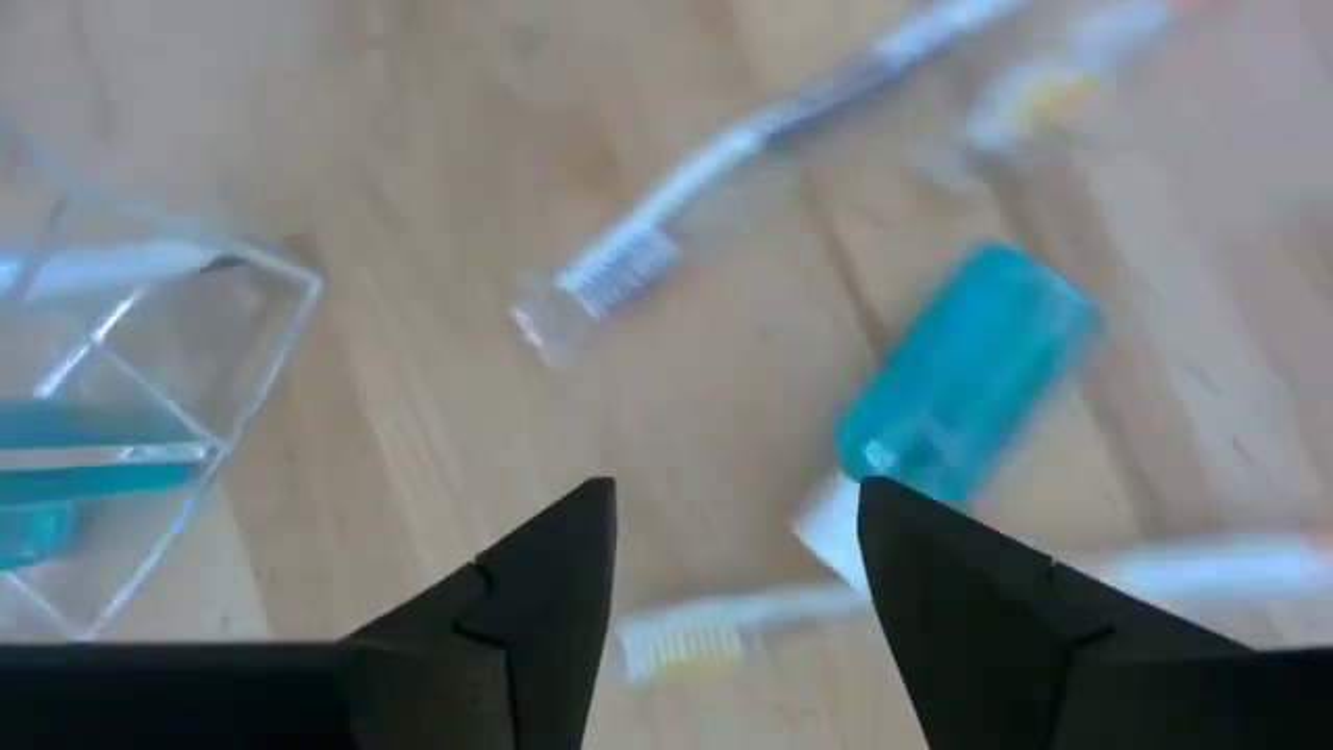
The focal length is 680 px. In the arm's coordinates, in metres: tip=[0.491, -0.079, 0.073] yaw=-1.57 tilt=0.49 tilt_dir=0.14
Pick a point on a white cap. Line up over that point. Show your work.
White cap: pixel (825, 523)
Going straight down, the gripper lands at: (730, 490)
Gap right in the image ≈ 0.025 m
Gap up in the image ≈ -0.009 m
Image right, in the arm's axes = (cos(yaw), sin(yaw)) = (cos(-1.57), sin(-1.57)) = (0.001, -1.000)
Image up, in the arm's axes = (-sin(yaw), cos(yaw)) = (1.000, 0.001)
Move = gap right × image right + gap up × image up = 0.025 × (0.001, -1.000) + (-0.009) × (1.000, 0.001) = (-0.009, -0.025) m
Goal = tip + move = (0.491, -0.079) + (-0.009, -0.025) = (0.482, -0.104) m
Distance to move = √((-0.009)² + (-0.025)²) = 0.027 m
Lined up before moving (within 0.02 m)? 0.027 ≥ 0.02, so no
